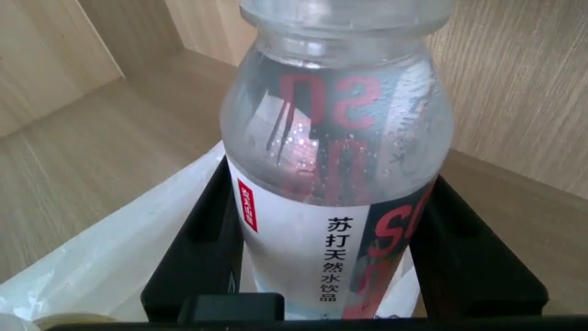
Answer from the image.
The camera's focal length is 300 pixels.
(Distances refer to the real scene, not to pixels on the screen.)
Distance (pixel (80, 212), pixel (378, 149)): 0.439 m
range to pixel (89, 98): 0.606 m
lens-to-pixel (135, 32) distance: 0.595 m
